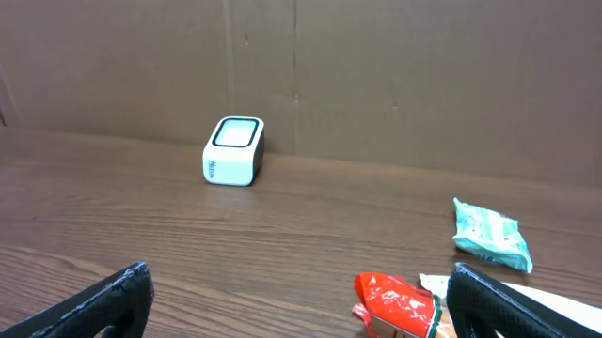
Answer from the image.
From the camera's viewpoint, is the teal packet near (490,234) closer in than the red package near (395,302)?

Nope

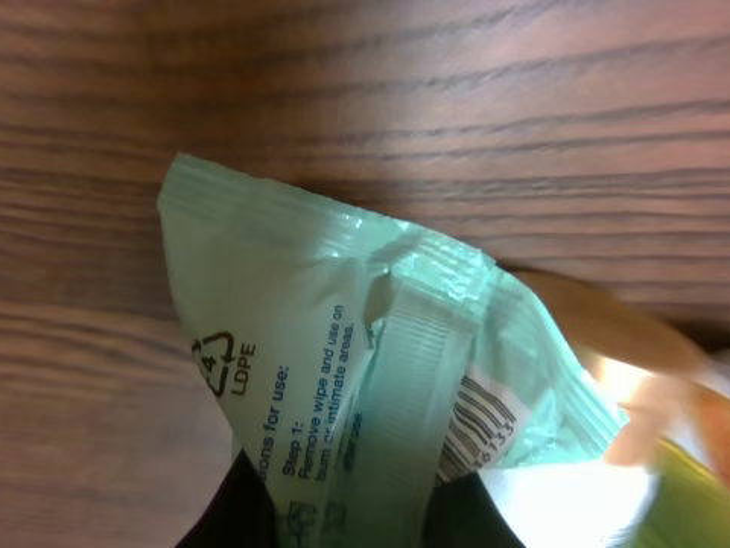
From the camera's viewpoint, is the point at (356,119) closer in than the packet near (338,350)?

Nope

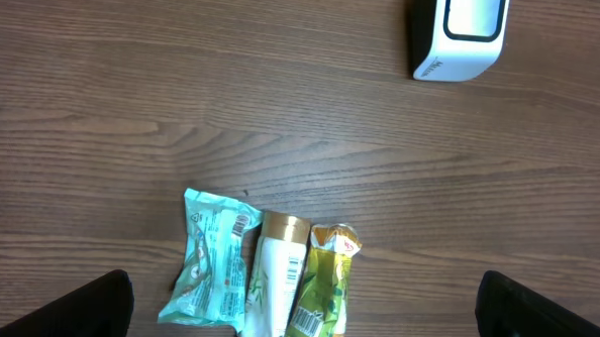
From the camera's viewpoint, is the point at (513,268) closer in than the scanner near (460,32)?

Nope

